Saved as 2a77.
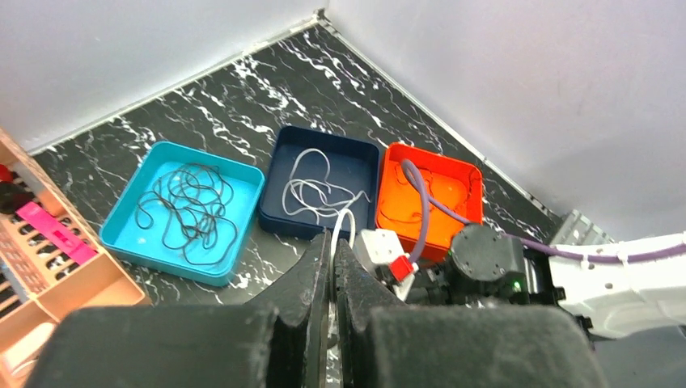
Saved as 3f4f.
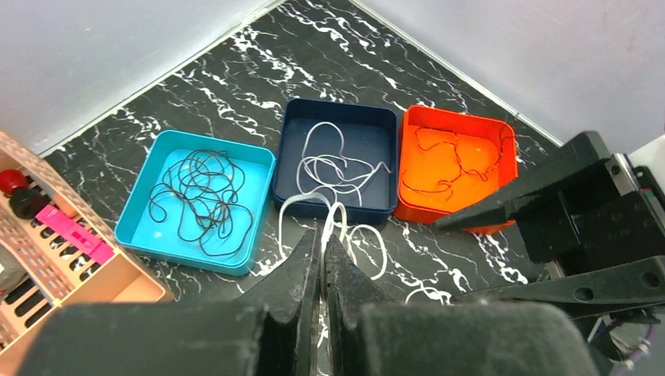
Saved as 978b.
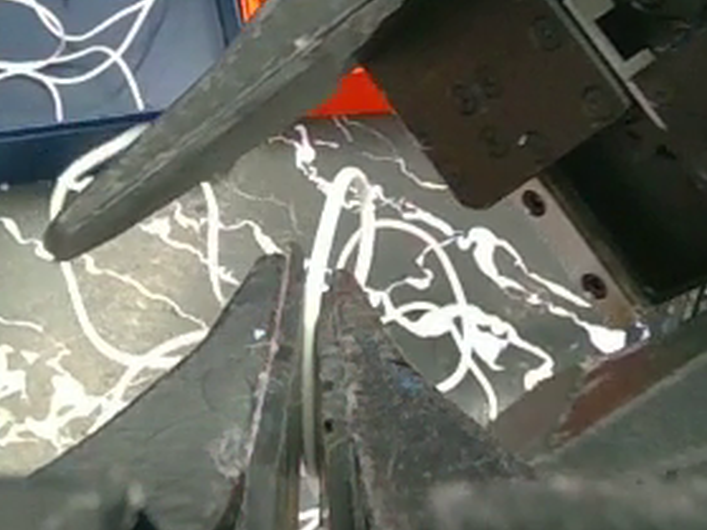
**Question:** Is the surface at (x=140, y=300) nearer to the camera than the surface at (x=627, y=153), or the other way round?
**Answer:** the surface at (x=627, y=153)

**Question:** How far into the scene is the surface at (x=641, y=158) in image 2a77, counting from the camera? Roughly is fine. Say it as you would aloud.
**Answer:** fifty-seven centimetres

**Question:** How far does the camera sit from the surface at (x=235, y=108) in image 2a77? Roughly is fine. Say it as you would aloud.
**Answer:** sixty-eight centimetres

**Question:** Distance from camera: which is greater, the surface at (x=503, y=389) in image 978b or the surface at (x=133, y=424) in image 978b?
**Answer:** the surface at (x=503, y=389) in image 978b

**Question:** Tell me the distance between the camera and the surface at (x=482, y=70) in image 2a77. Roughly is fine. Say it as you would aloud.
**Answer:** sixty-eight centimetres

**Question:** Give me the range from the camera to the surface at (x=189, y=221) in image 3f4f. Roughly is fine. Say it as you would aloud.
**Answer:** fifty-three centimetres

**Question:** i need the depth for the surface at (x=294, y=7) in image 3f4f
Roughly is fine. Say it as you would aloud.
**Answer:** seventy-five centimetres

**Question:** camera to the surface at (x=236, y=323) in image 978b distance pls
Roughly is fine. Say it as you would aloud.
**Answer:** eleven centimetres

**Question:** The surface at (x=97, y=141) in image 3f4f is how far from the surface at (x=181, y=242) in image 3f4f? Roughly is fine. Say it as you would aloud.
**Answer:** twenty-four centimetres

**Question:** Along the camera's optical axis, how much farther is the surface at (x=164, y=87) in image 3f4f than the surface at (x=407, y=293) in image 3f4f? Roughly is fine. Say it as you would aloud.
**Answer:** eleven centimetres

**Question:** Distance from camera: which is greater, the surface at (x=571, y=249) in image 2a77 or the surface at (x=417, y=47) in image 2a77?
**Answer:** the surface at (x=417, y=47) in image 2a77

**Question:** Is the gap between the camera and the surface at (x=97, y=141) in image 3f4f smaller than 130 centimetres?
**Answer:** yes

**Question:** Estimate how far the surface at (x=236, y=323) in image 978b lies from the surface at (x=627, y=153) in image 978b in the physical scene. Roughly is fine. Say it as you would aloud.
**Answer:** ten centimetres

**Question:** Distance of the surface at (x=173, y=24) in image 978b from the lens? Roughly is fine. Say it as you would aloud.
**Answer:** fifty-five centimetres

